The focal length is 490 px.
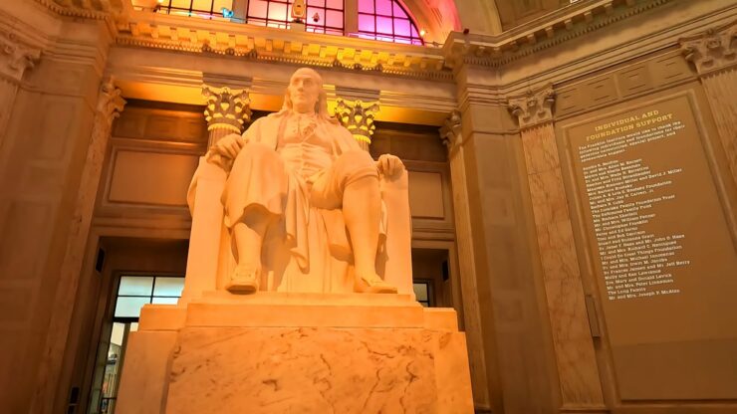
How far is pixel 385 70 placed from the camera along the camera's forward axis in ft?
27.2

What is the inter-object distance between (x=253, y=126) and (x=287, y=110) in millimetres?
293

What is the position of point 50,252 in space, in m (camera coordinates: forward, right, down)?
(5.81, -3.81, 0.54)

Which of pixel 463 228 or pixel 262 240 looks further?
pixel 463 228

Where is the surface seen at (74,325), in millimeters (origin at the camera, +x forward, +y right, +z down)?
(6629, -4020, 1626)

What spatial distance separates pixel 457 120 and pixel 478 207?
1.79 metres

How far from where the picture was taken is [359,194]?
287 cm

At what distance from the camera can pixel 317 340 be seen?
228cm

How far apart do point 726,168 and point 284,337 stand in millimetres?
5896

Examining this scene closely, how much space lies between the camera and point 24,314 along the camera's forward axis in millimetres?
5453

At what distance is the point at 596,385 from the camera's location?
225 inches

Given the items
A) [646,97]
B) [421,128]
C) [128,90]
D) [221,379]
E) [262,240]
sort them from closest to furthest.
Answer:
[221,379] → [262,240] → [646,97] → [128,90] → [421,128]

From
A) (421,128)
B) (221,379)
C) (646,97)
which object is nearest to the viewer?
(221,379)

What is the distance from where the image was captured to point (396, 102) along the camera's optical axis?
8.21 meters

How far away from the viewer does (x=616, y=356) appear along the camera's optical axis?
571cm

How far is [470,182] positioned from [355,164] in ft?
16.2

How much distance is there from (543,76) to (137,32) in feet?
20.6

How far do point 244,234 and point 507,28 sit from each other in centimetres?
721

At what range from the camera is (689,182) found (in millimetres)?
5871

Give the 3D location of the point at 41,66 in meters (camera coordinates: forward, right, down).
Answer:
(6.66, -4.49, -1.94)

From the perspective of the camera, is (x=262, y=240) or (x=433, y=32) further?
(x=433, y=32)

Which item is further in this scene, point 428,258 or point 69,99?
point 428,258

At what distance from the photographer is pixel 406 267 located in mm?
2992
